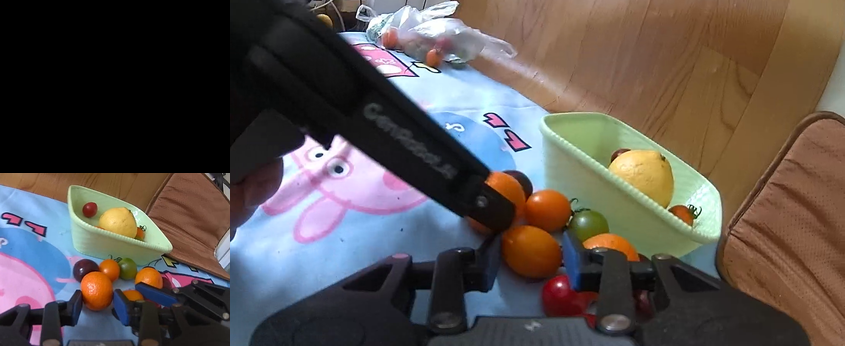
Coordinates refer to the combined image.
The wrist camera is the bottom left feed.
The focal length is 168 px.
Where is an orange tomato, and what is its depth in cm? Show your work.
Position in the image: (108, 268)
Opposite edges: (102, 261), (119, 276)
Size in pixels = √((119 − 102)² + (276 − 261)²) = 23 px
Actual size ≈ 2.7 cm
Depth = focal length × actual size ÷ size in pixels = 168 × 2.7 ÷ 23 = 19.7 cm
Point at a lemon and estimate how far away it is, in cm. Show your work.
Position in the image: (117, 222)
Opposite edges: (101, 215), (136, 225)
Size in pixels = √((136 − 101)² + (225 − 215)²) = 36 px
Actual size ≈ 5.9 cm
Depth = focal length × actual size ÷ size in pixels = 168 × 5.9 ÷ 36 = 27.5 cm
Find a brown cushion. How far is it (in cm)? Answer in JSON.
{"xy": [190, 217], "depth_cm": 44.9}
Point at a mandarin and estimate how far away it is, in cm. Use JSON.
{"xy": [96, 291], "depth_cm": 14.5}
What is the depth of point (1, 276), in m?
0.148
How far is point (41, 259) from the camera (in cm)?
19.1
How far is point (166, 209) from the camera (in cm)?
42.3
